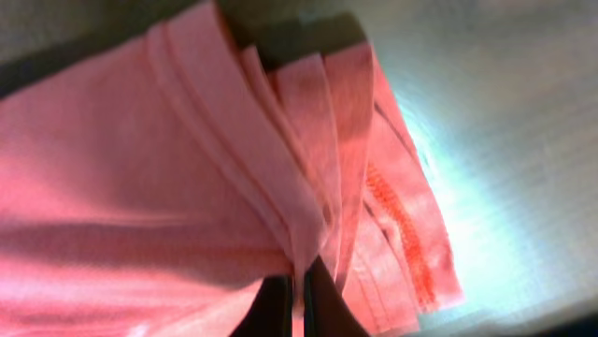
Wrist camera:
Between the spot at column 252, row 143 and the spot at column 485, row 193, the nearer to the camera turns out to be the spot at column 252, row 143.
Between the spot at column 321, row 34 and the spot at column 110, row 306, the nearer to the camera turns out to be the spot at column 321, row 34.
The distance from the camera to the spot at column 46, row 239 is 106 millimeters.
